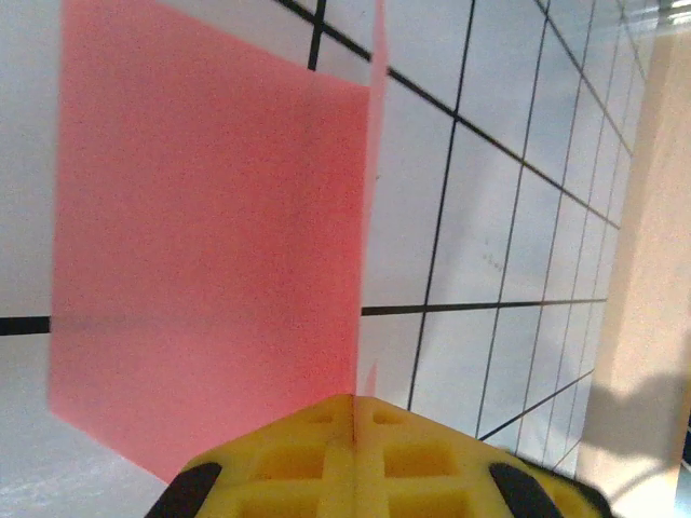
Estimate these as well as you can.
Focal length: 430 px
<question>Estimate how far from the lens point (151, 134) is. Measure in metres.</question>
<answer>0.108 m</answer>
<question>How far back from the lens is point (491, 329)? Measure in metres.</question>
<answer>0.294 m</answer>
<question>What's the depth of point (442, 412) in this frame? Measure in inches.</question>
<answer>10.0 in</answer>
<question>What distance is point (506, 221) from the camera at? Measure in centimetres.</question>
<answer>28.6 cm</answer>
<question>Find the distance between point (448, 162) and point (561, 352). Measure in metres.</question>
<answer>0.326 m</answer>
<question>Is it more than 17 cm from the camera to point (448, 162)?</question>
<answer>yes</answer>
